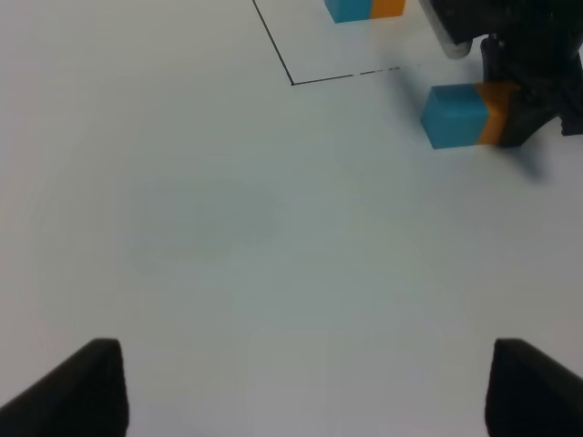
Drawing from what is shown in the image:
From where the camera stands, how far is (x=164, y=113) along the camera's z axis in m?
0.468

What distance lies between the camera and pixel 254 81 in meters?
0.503

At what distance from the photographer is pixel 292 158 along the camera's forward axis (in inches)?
17.62

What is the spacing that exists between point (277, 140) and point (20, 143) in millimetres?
200

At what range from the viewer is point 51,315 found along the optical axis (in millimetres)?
346

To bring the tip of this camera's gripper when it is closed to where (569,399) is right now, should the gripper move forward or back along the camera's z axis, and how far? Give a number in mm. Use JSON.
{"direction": "back", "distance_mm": 29}

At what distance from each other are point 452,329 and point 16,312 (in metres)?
0.276

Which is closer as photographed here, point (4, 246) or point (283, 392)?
point (283, 392)

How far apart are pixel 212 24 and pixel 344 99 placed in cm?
16.2

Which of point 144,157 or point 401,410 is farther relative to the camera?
point 144,157

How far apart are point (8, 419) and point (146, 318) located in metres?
0.264

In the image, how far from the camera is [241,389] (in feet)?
1.075

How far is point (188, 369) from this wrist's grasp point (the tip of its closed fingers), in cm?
22.7

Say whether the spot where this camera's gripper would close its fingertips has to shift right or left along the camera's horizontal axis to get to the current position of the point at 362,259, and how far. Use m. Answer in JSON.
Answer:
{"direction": "right", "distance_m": 0.043}

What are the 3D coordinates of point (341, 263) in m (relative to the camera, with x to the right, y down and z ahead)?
(0.032, 0.029, 0.389)

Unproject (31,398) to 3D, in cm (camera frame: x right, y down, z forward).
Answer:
(-4.7, 3.1, 9.8)

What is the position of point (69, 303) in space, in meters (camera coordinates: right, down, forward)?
(-0.143, 0.052, 0.352)

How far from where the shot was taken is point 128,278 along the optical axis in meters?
0.367

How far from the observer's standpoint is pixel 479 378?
1.133 feet

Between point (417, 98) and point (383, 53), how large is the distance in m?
0.069

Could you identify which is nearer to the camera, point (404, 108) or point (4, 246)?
point (4, 246)

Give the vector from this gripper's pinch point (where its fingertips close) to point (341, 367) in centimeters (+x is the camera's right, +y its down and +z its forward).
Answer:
(2.4, 6.0, 21.8)

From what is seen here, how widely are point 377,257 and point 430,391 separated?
0.099 meters

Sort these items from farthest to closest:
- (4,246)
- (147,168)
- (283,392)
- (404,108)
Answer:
(404,108), (147,168), (4,246), (283,392)

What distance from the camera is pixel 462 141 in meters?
0.459

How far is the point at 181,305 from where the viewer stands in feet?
1.174

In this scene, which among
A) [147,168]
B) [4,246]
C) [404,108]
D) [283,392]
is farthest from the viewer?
[404,108]
